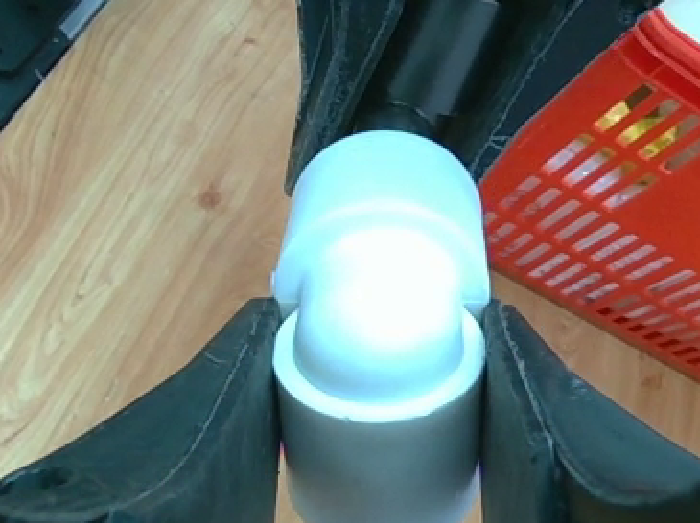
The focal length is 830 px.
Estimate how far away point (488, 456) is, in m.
0.12
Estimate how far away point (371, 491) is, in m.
0.12
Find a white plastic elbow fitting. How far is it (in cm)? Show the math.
Pixel: (384, 265)
Endpoints: (277, 341), (482, 341)
Size in pixels = 482 - 277 = 205 px
Real size ≈ 3.2 cm
Distance from the camera = focal length * real size / size in pixels = 830 * 3.2 / 205 = 13.0 cm
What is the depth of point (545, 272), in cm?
56.0
